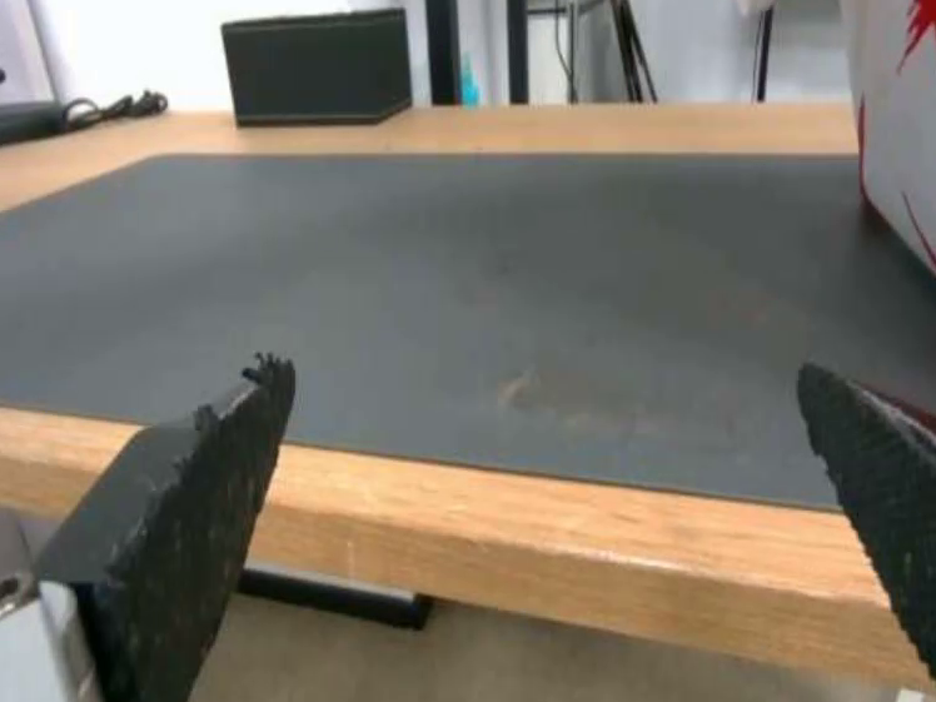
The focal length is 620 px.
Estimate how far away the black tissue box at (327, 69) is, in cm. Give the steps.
Physical size ≈ 22.4 cm
Opposite edges: (229, 77), (408, 64)
Size in the image = √((408 − 229)² + (77 − 64)²) = 179 px
Distance from the camera = focal length × physical size / size in the image = 620 × 22.4 / 179 = 77.6 cm
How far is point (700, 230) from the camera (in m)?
0.417
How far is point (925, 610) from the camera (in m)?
0.093
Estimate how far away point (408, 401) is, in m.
0.283
